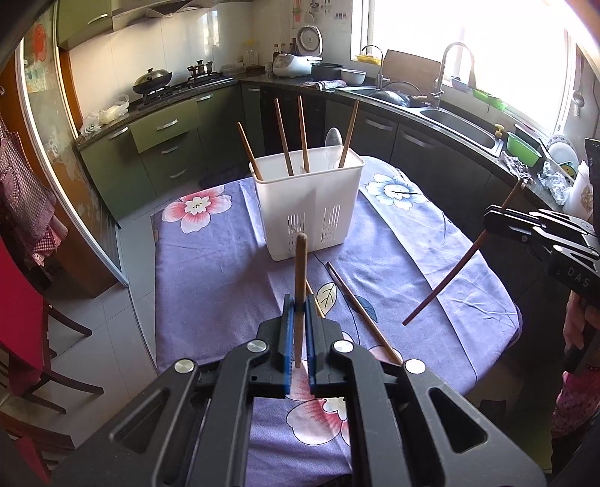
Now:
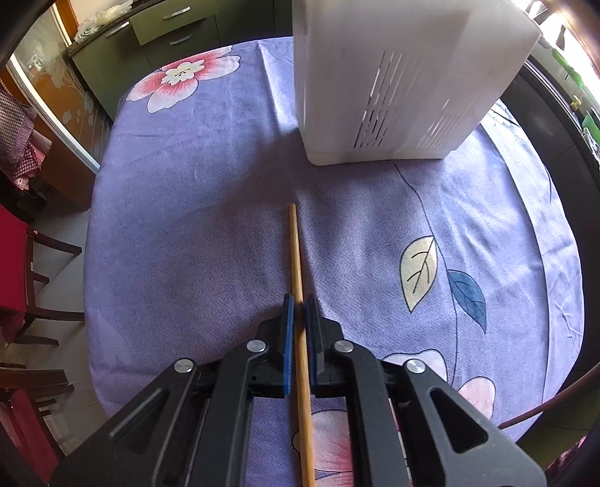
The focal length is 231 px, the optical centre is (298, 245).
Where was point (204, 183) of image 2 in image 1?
[226, 273]
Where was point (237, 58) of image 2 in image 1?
[229, 197]
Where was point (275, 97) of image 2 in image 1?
[254, 227]
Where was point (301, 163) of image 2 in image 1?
[269, 261]
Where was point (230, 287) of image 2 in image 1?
[243, 313]
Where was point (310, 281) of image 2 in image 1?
[277, 307]
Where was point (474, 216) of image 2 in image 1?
[361, 267]
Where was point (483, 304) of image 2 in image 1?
[371, 308]
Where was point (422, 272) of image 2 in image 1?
[328, 298]
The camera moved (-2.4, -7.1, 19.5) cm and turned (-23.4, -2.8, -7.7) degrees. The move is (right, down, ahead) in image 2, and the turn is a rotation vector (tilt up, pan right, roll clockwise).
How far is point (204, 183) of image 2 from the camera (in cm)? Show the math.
Same point in image 1: (226, 273)
Lens distortion: too large to triangulate
Depth by eye ~ 15.6 cm
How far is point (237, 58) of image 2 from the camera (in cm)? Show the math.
Same point in image 1: (229, 197)
Lens distortion: too large to triangulate
Depth by eye ~ 21.6 cm
